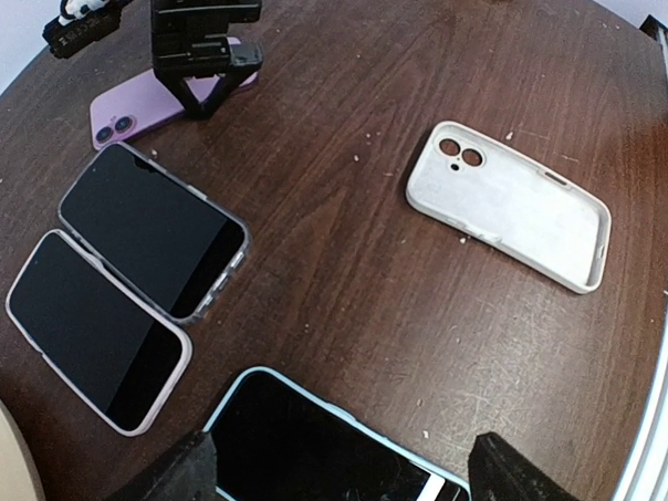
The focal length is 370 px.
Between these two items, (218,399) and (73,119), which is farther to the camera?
(73,119)

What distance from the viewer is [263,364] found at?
203 mm

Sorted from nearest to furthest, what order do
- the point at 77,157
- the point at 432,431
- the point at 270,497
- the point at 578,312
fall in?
the point at 270,497
the point at 432,431
the point at 578,312
the point at 77,157

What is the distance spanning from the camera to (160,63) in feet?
0.593

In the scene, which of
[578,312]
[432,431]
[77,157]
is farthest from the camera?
[77,157]

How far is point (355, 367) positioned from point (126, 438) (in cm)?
15.0

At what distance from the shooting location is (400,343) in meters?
0.208

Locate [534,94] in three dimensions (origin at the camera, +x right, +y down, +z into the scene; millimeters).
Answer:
(177, -140, 279)

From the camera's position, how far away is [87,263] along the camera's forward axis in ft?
0.691

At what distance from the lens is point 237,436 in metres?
0.179

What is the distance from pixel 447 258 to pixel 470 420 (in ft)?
0.330

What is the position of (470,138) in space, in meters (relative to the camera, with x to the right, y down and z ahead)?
(0.099, -0.082, 0.252)

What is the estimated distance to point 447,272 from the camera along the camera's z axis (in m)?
0.223

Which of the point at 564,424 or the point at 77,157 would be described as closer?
the point at 564,424

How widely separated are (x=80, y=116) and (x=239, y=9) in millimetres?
199

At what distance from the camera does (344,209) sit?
237mm

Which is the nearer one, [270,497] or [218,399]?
[270,497]

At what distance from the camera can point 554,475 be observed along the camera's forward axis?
17.6cm

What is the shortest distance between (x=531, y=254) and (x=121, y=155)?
0.297 m

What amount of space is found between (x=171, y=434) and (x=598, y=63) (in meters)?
0.513

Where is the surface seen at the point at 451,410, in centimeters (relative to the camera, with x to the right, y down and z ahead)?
(6.8, 9.2, 19.4)

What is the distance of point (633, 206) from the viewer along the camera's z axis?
0.242m

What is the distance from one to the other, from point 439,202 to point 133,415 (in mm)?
231
